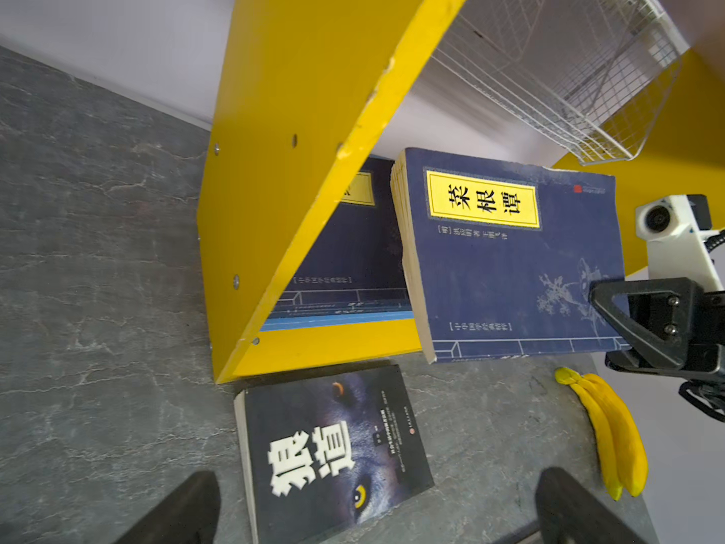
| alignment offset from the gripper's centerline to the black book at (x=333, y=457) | left: 1.4 inches; down: 8.5 inches |
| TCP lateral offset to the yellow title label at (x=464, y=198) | right: 2.6 inches |
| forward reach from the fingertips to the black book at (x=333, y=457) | 7.5 inches |
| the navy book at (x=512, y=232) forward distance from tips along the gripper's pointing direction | 6.6 inches |
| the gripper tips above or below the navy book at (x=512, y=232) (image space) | below |
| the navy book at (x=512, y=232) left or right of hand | right |
